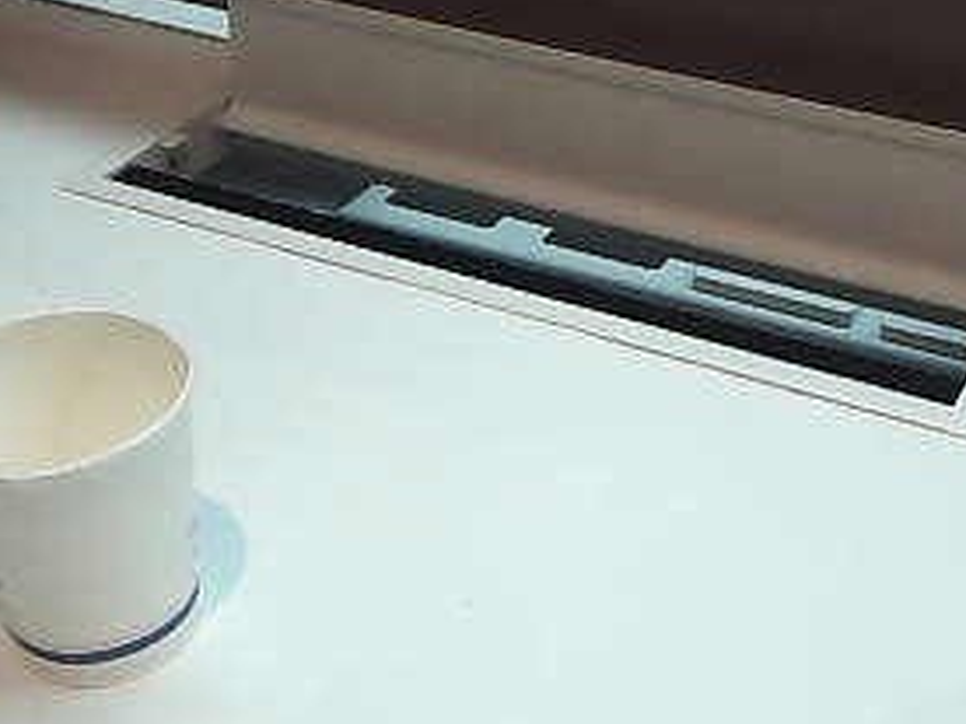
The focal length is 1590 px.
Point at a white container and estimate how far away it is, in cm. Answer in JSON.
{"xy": [47, 421], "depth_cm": 45.3}
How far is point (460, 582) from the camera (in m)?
0.483
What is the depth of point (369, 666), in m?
0.455
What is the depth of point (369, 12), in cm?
69.0
